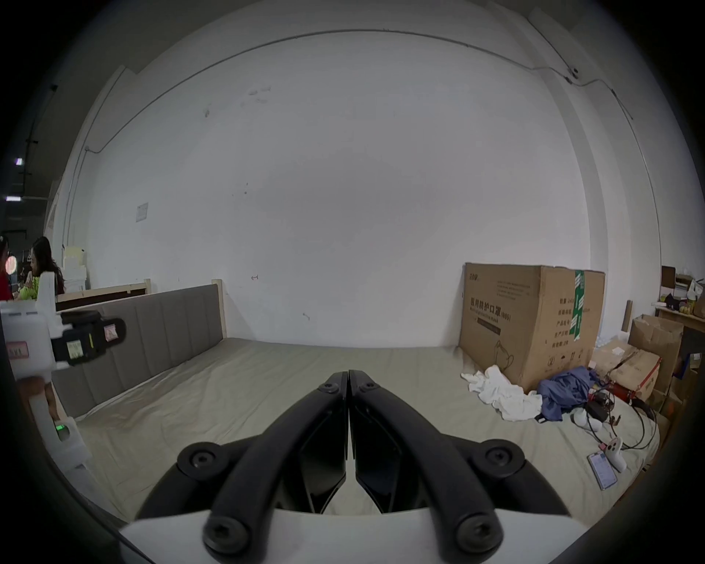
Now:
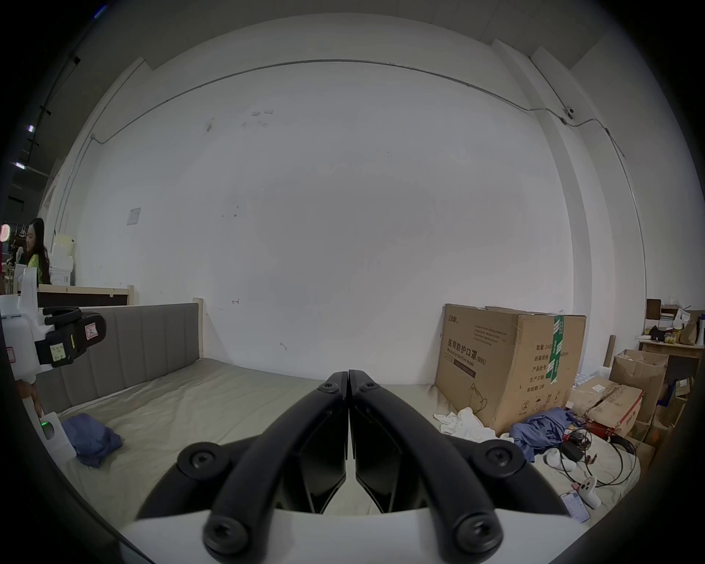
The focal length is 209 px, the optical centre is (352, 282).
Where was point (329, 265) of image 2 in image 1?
[346, 231]
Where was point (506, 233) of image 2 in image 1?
[520, 191]
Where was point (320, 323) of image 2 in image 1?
[342, 290]
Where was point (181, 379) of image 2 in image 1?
[207, 361]
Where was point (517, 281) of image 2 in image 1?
[534, 240]
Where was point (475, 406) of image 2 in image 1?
[501, 364]
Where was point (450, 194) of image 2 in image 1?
[461, 153]
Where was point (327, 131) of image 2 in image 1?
[329, 100]
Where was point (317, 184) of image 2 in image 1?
[325, 153]
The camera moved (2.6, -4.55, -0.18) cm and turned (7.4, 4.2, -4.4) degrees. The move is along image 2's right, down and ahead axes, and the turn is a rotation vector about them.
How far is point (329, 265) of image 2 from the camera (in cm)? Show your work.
Match in image 1: (346, 231)
Lens distortion: small
With the camera's turn undone = (346, 231) rotated by (-7.4, -4.2, 4.4) degrees = (334, 258)
Shift in y = 258 - 265 = -7 px, too small to triangulate
Depth ≈ 115.1 cm
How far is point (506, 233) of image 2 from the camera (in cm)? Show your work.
Match in image 1: (520, 191)
Lens distortion: too large to triangulate
Depth ≈ 115.3 cm
